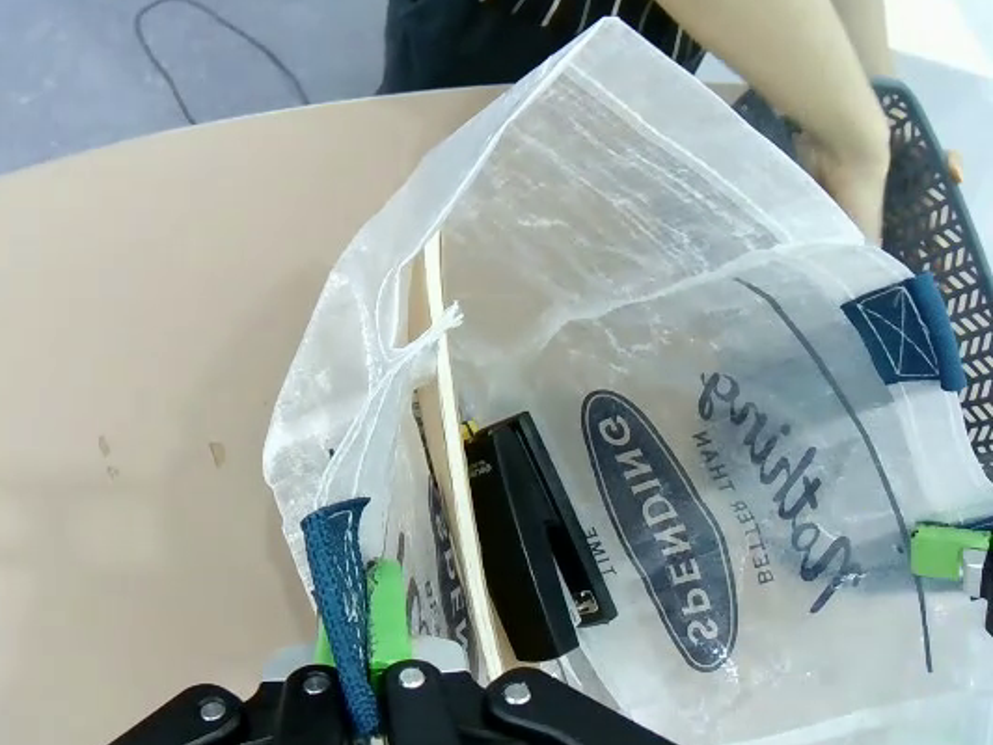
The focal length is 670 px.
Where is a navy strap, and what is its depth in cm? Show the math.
Position in the image: (332, 528)
Endpoints: (334, 505), (343, 693)
Size in the image = sqrt((343 - 334)^2 + (693 - 505)^2) = 188 px
Actual size: about 3.5 cm
Distance = focal length * actual size / size in the image = 670 * 3.5 / 188 = 12.5 cm
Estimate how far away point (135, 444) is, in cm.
32.4
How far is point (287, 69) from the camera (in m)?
1.326
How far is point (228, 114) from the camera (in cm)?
127.8
